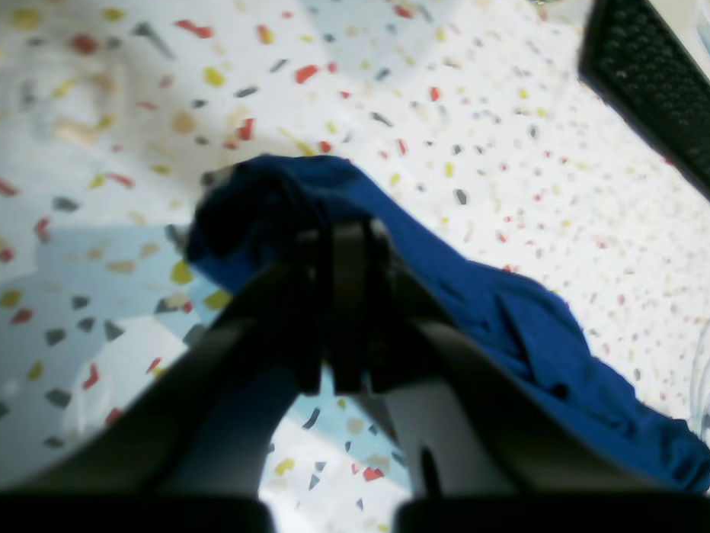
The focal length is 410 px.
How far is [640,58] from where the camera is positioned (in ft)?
1.496

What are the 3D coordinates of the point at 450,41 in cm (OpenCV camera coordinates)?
(7.8, -18.4, 34.2)

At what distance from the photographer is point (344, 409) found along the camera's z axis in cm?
26.6

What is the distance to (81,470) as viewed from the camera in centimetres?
4.9

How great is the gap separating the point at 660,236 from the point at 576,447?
0.552 meters

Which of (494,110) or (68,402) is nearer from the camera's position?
(68,402)

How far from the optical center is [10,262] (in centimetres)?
18.6

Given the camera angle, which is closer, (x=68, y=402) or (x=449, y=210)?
(x=68, y=402)

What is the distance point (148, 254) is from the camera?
21.6cm

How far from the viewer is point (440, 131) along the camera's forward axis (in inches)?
12.98

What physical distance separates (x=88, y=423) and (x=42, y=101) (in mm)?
160

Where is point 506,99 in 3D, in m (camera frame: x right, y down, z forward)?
(0.133, -0.147, 0.371)

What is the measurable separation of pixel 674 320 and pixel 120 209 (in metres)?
0.584

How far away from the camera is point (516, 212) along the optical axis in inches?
14.48

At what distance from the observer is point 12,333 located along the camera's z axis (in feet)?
0.603

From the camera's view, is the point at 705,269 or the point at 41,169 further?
the point at 705,269

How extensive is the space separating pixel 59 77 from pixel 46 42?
0.018 meters
